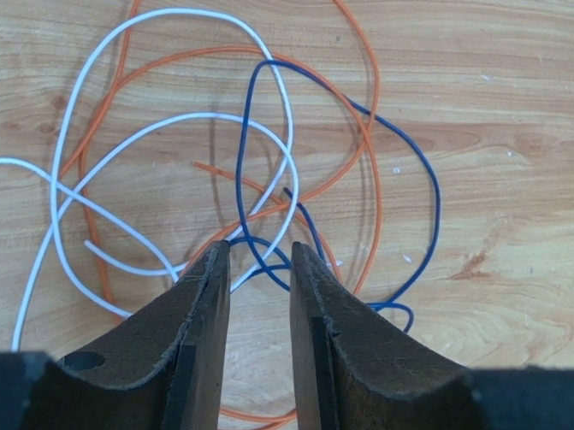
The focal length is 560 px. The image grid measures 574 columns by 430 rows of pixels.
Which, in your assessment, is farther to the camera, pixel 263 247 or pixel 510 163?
pixel 510 163

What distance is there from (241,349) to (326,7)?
153 mm

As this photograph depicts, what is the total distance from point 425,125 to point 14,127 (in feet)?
0.58

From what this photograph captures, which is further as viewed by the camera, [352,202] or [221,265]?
[352,202]

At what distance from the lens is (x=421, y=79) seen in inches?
10.42

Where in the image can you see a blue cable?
(432, 176)

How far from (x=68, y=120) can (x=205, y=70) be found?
0.06m

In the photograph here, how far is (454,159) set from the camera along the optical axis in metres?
0.27

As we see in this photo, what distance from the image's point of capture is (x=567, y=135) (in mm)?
301

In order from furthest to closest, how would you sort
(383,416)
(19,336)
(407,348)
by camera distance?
(19,336) > (407,348) > (383,416)

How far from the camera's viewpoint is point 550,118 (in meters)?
0.30

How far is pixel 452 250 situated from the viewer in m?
0.26

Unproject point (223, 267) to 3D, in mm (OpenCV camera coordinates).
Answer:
(-14, 12, 126)

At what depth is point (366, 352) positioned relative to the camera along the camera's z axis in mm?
79

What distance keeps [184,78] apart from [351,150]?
79mm

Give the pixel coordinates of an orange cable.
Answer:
(357, 26)

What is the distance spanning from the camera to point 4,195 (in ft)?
0.62

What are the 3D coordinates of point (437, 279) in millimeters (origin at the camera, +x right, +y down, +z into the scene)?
(68, 29, 258)

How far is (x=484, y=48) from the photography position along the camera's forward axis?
0.927 feet

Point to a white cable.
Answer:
[73, 96]
